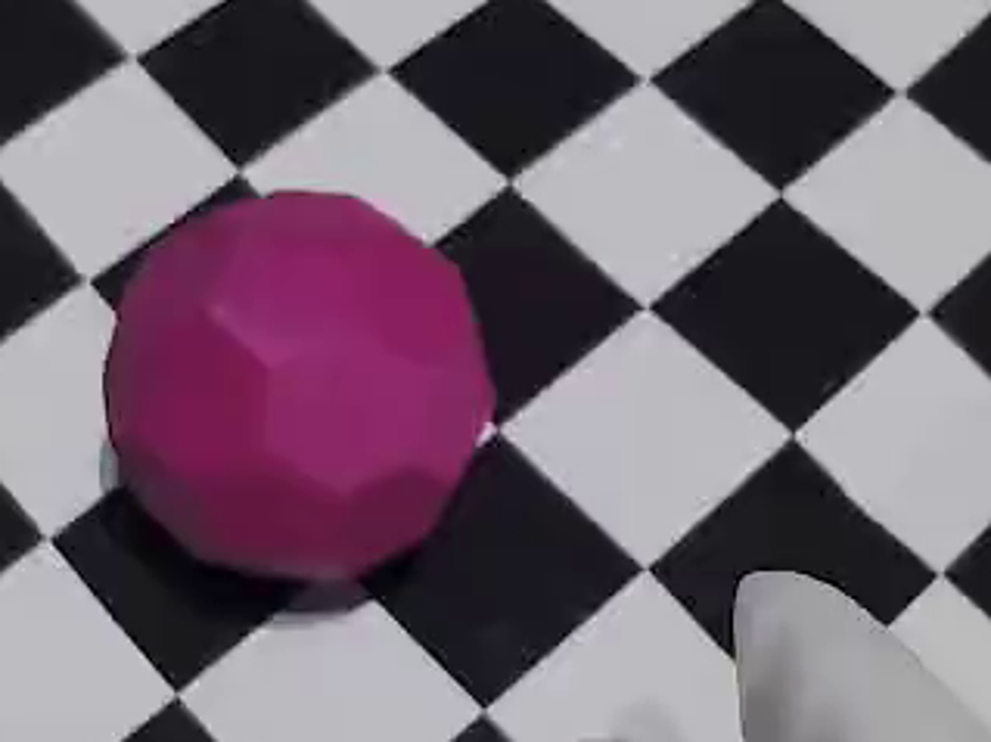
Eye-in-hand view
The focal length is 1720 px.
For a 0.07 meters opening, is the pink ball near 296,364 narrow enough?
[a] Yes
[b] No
[a]
